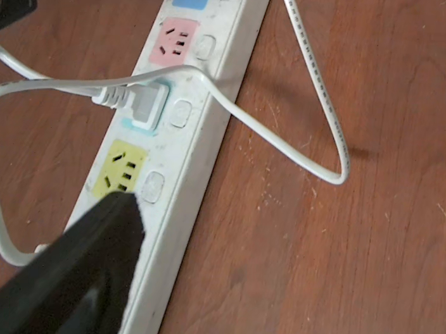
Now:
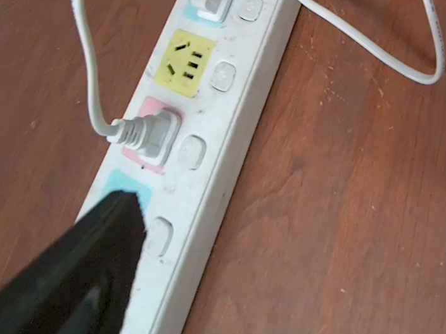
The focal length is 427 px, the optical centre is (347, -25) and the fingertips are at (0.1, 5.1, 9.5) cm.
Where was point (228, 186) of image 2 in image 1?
[158, 304]
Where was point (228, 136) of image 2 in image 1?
[155, 250]
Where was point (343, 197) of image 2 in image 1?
[280, 309]
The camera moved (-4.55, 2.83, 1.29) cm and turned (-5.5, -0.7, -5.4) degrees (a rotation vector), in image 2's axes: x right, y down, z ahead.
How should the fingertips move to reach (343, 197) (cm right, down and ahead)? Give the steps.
Match in image 1: (280, 309)
Lens distortion: small
With the camera's turn undone = (280, 309) rotated by (5.5, 0.7, 5.4) degrees = (262, 240)
Parallax in x = 262 - 343 = -81 px
Pixels from centre = 262 - 347 = -85 px
Depth = (focal length · move right - pixels from centre · move ahead) / parallax = (427 · (-4.55) - (-85) · 1.29) / (-81) = (-1942.85 - (-109.65)) / (-81) = -1833.2 / (-81) = 22.6 cm
Right of the camera ≈ -0.2 cm
Down from the camera ≈ 11.0 cm
Offset = (right, down, depth) - fingertips = (-0.2, 11.0, 22.6) - (0.1, 5.1, 9.5) = (-0.3, 5.9, 13.1) cm
If I closed now, would that point be between the fingertips? no
